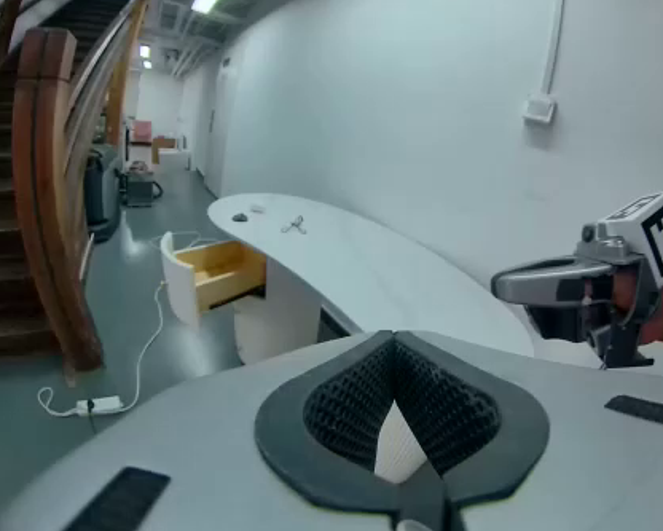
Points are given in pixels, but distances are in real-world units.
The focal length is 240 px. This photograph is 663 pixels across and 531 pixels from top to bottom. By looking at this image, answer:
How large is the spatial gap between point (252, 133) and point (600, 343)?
2.453 metres

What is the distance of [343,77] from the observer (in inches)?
41.39

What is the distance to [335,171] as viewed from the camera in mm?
1228

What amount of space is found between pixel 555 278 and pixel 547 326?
75 millimetres

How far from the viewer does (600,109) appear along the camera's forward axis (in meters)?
0.313

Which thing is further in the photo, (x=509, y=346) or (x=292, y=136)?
(x=292, y=136)

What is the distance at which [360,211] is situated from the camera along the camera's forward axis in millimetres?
1138

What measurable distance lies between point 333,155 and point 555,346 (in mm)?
1291

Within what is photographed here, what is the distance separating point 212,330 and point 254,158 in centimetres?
145.4

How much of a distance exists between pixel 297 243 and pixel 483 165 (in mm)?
672

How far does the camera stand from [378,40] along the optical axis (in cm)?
83.0

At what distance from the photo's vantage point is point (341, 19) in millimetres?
972

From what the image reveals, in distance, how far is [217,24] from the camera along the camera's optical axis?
8.098ft

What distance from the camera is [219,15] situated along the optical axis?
1.994 m

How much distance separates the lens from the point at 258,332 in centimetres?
102.6

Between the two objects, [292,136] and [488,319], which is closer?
[488,319]

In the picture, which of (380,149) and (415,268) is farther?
(380,149)

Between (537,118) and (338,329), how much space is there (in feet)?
4.688

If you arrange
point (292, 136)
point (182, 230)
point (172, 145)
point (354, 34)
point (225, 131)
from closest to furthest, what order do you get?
point (354, 34), point (292, 136), point (182, 230), point (225, 131), point (172, 145)

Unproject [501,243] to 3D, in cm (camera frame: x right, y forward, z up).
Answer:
(55.2, 66.6, 5.5)

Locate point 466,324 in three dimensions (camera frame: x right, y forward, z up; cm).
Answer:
(31.1, 52.1, -15.3)

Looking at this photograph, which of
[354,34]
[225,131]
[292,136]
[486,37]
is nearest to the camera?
[486,37]

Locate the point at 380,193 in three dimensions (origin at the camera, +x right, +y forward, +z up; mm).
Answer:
(211, 1024, 318)
